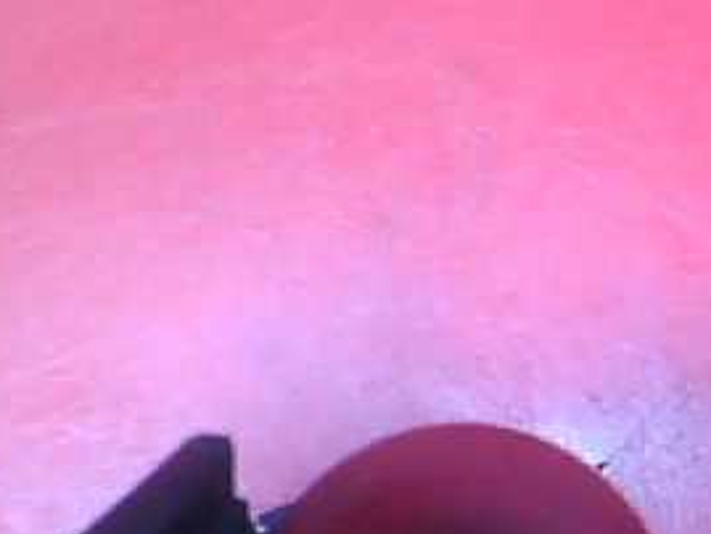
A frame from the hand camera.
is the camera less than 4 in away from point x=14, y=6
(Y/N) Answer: N
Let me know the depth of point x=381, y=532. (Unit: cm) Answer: 11.0
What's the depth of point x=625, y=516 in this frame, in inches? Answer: 4.5
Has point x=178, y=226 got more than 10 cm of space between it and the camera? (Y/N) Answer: Y
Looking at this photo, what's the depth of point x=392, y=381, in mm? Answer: 188
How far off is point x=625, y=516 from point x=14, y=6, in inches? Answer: 5.1
